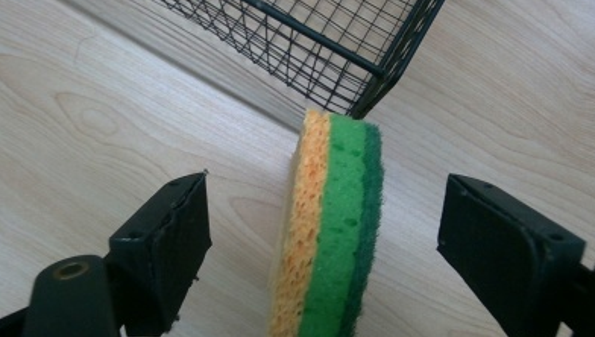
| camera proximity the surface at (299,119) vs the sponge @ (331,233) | The sponge @ (331,233). |
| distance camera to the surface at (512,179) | 20.5 centimetres. |
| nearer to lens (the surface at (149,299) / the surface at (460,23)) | The surface at (149,299). |
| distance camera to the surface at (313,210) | 9.8 centimetres. |
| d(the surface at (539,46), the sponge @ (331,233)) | 21.9 centimetres. |
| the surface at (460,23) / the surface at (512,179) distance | 10.8 centimetres. |
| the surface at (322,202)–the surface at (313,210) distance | 0.4 centimetres. |
